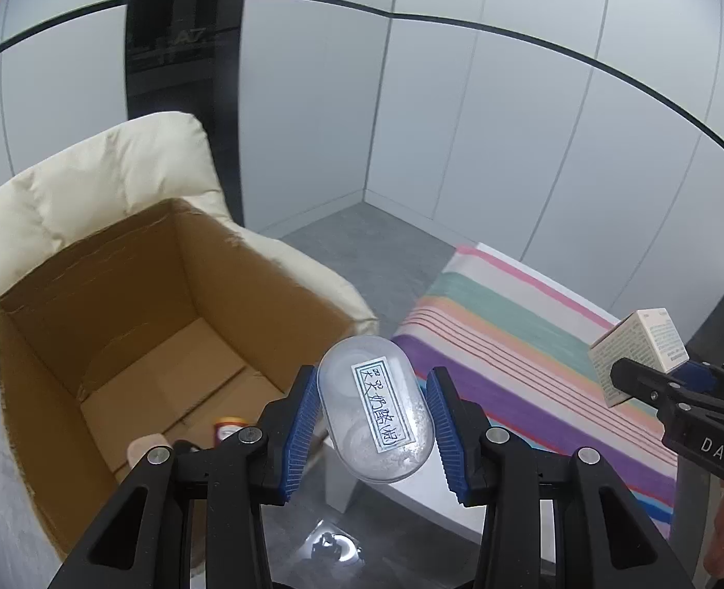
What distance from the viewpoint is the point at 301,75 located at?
964 millimetres

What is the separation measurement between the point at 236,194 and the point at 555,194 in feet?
4.040

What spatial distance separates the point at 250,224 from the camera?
3.983 ft

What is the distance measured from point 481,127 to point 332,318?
1.229 metres

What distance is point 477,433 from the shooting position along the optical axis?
0.077 meters

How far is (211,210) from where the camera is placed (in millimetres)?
500

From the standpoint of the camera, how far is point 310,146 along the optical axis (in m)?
1.222

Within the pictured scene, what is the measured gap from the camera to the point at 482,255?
0.641 metres

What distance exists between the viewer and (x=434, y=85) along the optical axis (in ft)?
3.721

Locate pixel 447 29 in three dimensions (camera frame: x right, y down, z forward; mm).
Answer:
(346, -1099, 939)

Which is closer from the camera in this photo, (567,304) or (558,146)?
(567,304)

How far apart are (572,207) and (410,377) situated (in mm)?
1266

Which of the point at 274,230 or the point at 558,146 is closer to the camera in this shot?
the point at 558,146

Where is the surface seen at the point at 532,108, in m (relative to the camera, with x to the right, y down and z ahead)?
(0.643, -0.708, 0.928)

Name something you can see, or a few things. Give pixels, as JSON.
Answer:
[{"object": "clear oval container", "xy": [375, 410]}]

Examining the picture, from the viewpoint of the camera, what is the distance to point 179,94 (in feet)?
2.232

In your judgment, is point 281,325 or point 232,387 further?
point 232,387

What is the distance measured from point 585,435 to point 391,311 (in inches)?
33.26
